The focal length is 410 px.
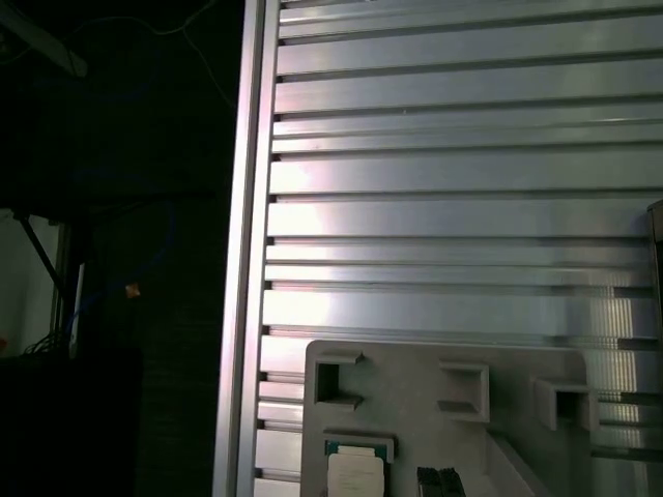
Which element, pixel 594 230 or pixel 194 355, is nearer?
pixel 594 230

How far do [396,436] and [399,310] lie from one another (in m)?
0.104

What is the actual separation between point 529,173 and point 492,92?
76mm

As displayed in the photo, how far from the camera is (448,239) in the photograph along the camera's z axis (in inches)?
13.67

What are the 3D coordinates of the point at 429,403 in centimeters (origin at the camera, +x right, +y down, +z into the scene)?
(8.1, 12.2, 33.7)

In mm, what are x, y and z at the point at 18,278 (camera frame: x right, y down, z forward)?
(-1001, 75, 1297)

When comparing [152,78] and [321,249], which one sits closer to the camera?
[321,249]

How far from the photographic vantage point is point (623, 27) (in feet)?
1.133

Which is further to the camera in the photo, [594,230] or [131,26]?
[131,26]

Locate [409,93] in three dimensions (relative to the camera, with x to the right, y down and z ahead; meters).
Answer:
(0.068, -0.139, 0.354)

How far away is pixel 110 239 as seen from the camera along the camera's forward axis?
1.347m

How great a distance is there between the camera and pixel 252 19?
0.376m

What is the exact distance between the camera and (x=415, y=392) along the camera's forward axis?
1.106ft

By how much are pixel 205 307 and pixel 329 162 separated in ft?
3.513

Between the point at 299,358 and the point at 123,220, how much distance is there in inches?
47.79

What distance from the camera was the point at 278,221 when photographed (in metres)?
0.356

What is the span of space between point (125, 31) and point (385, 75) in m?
1.444

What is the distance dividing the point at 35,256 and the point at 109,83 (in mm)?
634

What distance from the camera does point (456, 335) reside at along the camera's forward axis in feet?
1.115

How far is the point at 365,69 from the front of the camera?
0.358 meters

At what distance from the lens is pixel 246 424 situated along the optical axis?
0.341 meters
